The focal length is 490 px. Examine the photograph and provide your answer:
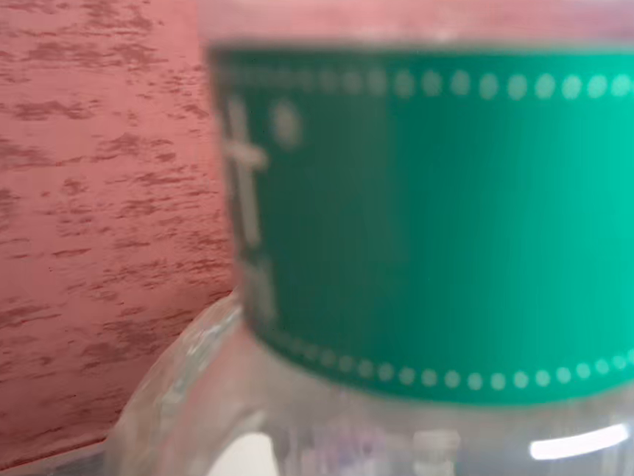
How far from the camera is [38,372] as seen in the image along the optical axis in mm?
577

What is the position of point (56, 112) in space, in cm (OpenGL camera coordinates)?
(-19.0, 8.6, -46.7)

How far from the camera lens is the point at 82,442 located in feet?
2.044

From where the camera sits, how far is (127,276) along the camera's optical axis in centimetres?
54.8

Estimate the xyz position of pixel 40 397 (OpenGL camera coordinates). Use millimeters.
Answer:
(-272, -158, -593)

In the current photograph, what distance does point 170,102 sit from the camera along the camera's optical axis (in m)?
0.480

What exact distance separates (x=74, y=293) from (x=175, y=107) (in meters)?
0.197

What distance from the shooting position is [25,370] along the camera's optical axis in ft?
1.878

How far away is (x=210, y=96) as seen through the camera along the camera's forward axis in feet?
1.591

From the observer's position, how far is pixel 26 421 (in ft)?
1.973

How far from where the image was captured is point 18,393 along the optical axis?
0.583 metres

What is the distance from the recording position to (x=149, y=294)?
1.853 ft

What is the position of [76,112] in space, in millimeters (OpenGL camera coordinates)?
(-177, 88, -469)
